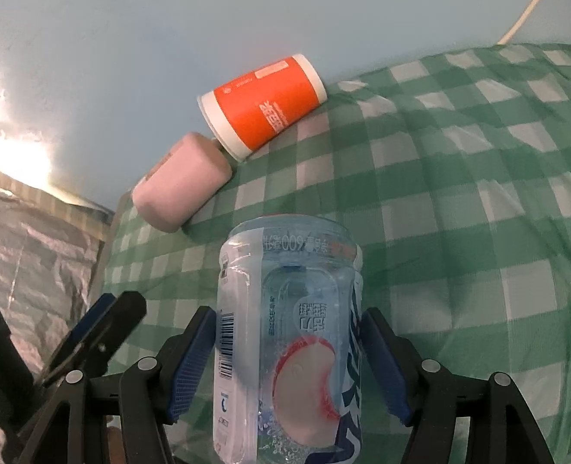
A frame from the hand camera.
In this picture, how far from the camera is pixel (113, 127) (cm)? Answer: 34.9 cm.
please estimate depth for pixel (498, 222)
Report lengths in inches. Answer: 5.0 in.
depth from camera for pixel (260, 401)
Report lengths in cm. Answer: 8.0 cm.
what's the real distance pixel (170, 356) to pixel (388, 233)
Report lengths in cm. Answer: 14.7 cm.
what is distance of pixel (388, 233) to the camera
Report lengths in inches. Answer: 6.6 in.
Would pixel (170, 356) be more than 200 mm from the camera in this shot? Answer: No.
